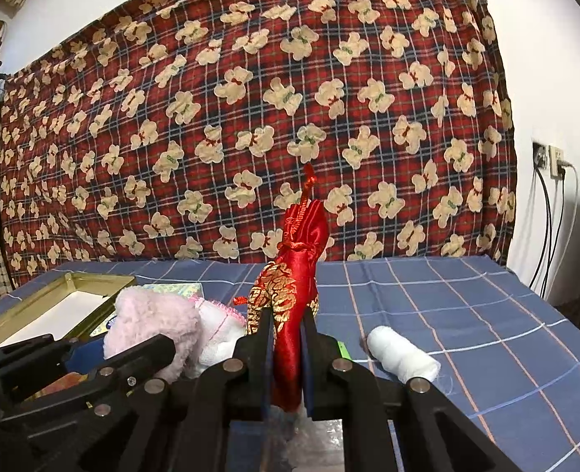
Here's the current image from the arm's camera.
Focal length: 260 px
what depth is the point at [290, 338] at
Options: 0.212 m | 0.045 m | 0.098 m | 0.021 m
0.098 m
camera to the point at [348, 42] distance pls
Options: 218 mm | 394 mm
394 mm
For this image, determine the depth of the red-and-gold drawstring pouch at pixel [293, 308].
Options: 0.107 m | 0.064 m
0.107 m
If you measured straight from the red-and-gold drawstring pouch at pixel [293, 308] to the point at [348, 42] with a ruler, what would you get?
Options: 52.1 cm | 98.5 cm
52.1 cm
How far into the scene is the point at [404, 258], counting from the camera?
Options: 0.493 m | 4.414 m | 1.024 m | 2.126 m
0.493 m
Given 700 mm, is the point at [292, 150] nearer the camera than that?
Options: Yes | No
Yes
